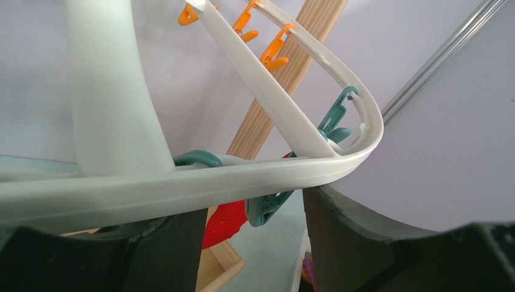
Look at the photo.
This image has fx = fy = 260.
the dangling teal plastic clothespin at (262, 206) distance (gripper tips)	1.7 centimetres.
